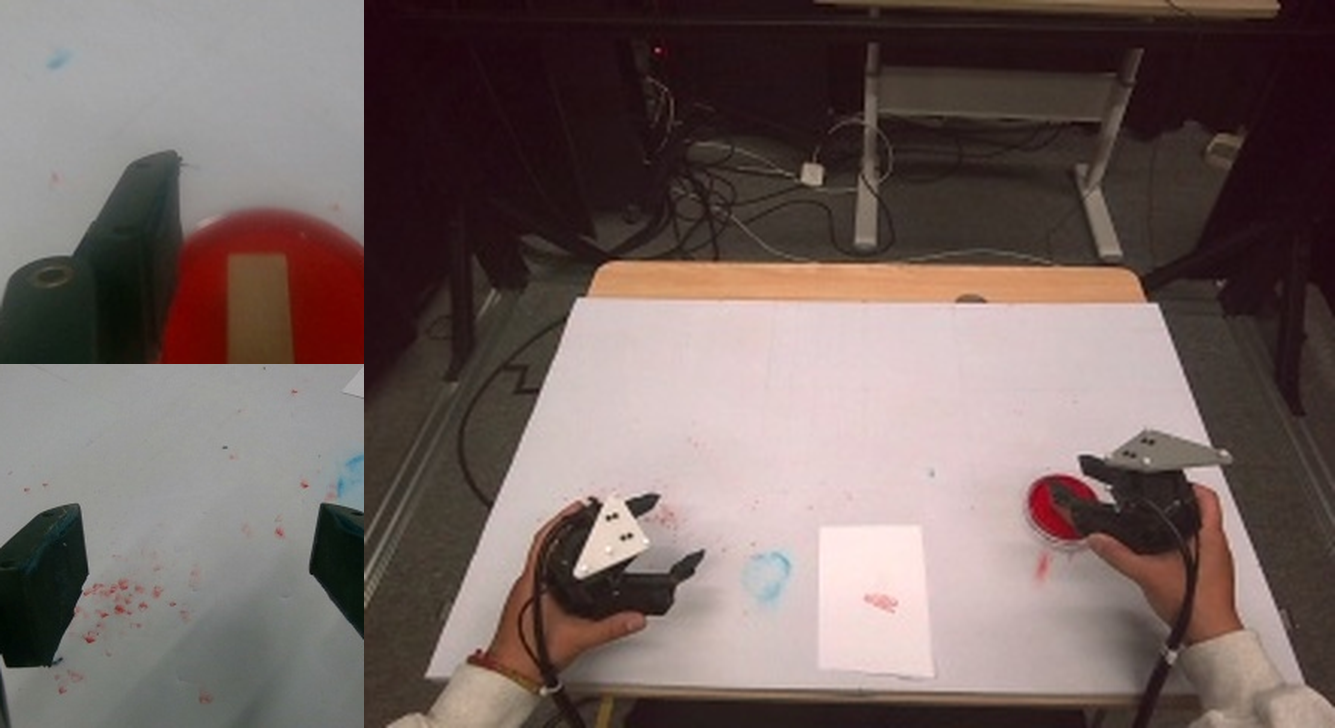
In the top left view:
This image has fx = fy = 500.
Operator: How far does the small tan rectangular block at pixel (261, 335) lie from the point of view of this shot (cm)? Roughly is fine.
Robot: 11cm
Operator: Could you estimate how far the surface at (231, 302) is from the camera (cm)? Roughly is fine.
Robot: 12cm
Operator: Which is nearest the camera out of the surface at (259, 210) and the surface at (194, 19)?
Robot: the surface at (259, 210)
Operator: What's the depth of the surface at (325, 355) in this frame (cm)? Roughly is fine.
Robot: 13cm
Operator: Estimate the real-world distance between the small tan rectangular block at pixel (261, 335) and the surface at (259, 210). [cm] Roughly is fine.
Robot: 5cm
